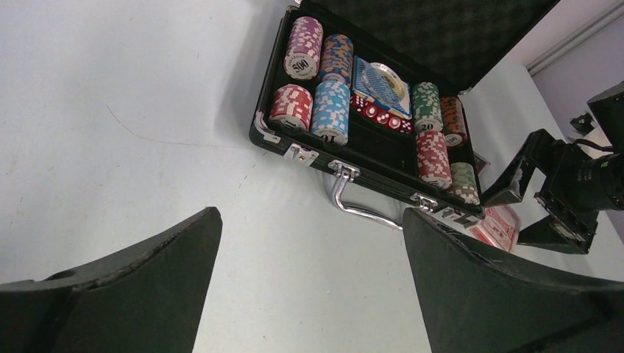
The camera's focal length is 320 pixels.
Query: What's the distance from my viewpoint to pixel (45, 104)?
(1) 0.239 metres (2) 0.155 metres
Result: (1) 0.239 metres
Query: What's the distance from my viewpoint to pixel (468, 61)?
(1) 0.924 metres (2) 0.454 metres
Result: (2) 0.454 metres
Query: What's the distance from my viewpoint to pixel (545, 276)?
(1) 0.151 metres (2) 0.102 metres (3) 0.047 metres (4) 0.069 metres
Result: (4) 0.069 metres
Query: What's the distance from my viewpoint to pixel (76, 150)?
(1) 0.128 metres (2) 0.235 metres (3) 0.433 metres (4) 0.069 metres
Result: (2) 0.235 metres
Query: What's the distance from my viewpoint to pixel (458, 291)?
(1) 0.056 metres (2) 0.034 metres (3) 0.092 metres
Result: (3) 0.092 metres
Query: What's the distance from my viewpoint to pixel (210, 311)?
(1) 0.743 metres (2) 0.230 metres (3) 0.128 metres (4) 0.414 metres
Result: (2) 0.230 metres
